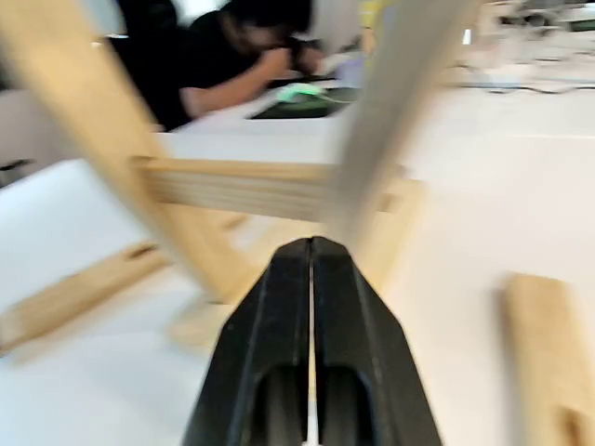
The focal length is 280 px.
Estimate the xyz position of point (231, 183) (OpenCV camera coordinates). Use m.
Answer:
(-0.035, -0.027, 0.142)

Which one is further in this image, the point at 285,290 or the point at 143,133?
the point at 143,133

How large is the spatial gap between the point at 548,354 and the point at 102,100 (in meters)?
0.264

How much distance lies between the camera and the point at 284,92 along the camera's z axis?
816mm

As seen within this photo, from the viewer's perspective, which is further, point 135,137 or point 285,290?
point 135,137

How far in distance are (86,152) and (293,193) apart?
106 millimetres

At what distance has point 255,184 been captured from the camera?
0.137m

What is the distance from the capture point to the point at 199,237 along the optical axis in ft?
0.640

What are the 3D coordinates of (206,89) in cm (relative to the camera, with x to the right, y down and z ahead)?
(-29.0, -45.3, 87.0)

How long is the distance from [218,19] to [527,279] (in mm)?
1115

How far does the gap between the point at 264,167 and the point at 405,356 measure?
0.106 metres

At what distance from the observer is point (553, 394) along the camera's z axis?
134 mm

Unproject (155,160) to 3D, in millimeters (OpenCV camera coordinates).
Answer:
(-82, -43, 160)

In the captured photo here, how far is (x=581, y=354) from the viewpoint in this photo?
0.147 m

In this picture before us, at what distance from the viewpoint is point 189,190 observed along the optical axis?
0.156 m

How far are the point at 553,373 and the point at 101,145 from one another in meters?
0.256

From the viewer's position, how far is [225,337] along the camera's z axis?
6.2cm

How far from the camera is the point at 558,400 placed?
0.132m

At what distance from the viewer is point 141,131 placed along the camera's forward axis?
15.6 cm
